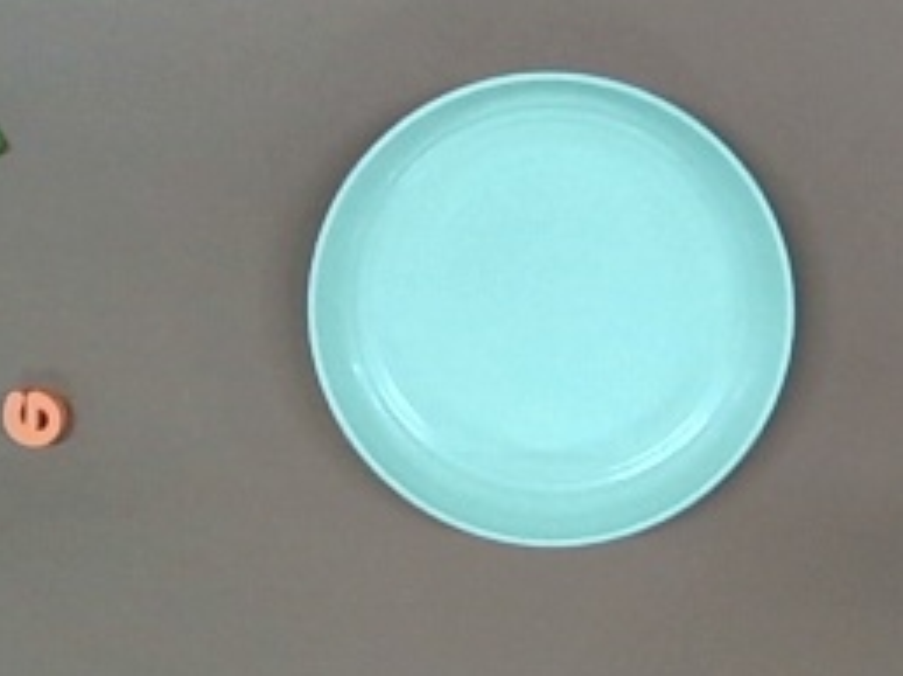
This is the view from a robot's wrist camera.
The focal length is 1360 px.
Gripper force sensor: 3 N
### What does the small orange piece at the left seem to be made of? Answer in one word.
Plastic

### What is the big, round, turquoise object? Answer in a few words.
A shallow plate

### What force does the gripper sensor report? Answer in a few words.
3 N

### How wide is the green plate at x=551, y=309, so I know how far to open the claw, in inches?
around 7.9 inches

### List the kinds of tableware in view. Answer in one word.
Plate

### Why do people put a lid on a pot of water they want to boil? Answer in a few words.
To keep the heat in

